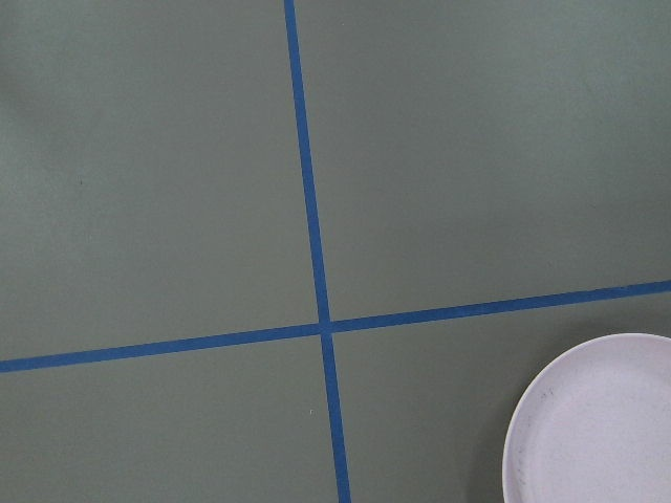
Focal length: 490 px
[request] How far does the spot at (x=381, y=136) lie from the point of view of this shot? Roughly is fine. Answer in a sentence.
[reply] It's roughly 45 cm from the lens.
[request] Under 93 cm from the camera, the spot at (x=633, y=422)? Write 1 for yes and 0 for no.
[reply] 1
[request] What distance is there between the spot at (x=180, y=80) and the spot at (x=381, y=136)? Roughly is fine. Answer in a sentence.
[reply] It comes to 20 cm.
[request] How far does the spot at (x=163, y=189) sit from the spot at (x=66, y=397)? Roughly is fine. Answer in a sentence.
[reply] I'd say 20 cm.
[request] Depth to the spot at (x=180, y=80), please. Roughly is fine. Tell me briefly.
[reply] 46 cm from the camera.
